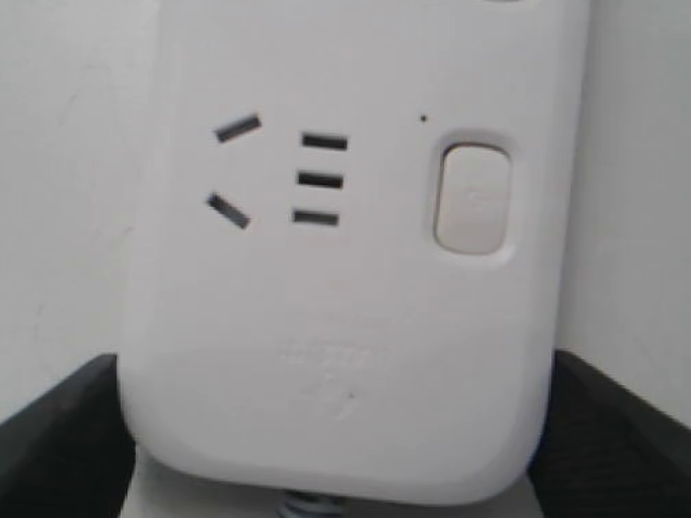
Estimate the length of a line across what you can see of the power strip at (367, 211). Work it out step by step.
Real size: about 6.7 cm
Opposite edges: (145, 188), (564, 233)
Apparent size = sqrt((564 - 145)^2 + (233 - 188)^2) = 421 px
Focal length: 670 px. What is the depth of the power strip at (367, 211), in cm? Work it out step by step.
Depth = focal length * real size / apparent size = 670 * 6.7 / 421 = 10.7 cm
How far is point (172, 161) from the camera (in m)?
0.105
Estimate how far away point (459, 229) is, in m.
0.106
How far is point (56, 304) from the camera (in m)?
0.140
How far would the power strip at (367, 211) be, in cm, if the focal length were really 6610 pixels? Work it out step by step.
Depth = focal length * real size / apparent size = 6610 * 6.7 / 421 = 105.2 cm
